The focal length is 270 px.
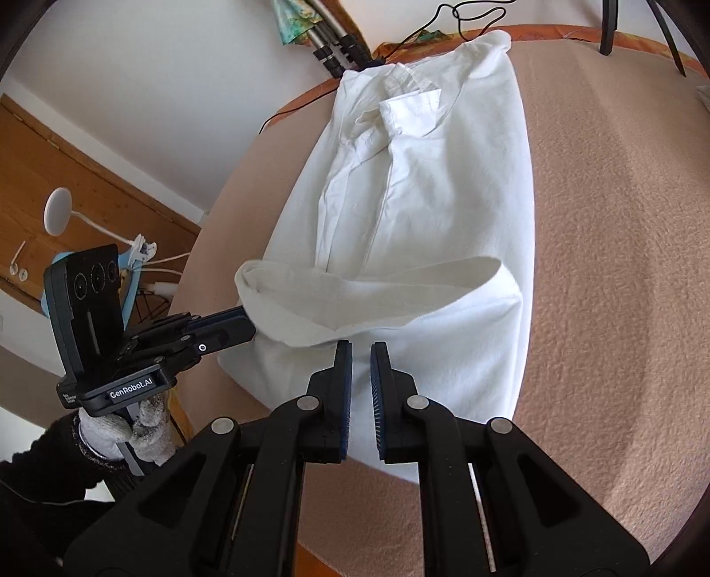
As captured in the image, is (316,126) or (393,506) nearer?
(393,506)

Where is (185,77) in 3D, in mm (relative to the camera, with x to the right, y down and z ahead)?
(-454, -535, 460)

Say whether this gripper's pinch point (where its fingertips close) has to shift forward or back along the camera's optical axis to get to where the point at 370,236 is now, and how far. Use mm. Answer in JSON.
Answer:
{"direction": "forward", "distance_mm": 45}

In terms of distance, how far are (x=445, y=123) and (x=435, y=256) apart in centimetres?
11.8

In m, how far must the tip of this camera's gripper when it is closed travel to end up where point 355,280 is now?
0.043

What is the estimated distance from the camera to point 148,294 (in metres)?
0.719

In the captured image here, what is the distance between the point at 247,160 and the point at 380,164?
1.243 feet

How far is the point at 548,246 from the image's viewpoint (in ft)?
0.358

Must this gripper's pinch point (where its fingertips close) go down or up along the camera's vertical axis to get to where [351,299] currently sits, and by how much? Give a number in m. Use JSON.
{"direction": "up", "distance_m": 0.027}

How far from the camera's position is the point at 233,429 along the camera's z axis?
0.061m

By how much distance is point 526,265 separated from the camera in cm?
11.1

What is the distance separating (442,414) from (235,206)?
0.397m

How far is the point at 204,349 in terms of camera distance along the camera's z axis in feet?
0.494

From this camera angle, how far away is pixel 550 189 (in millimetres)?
118

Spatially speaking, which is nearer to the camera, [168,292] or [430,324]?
[430,324]

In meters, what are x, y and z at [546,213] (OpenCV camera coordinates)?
(0.098, -0.035, 0.115)

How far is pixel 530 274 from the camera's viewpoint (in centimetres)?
11.0

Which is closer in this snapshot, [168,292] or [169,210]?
[168,292]

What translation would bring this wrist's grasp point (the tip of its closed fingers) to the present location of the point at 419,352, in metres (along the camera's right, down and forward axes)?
(0.026, -0.006, -0.016)

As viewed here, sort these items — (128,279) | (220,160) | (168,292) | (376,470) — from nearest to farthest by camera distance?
(376,470) < (128,279) < (168,292) < (220,160)

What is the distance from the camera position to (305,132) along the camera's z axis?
1.114 ft

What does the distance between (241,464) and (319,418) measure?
27mm

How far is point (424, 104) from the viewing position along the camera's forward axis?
6.98 inches

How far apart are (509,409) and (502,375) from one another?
0.054ft

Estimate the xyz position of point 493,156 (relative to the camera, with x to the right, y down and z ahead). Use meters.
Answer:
(0.085, -0.077, 0.143)

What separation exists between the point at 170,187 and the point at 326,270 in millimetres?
1605

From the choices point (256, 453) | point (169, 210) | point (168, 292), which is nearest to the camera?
point (256, 453)
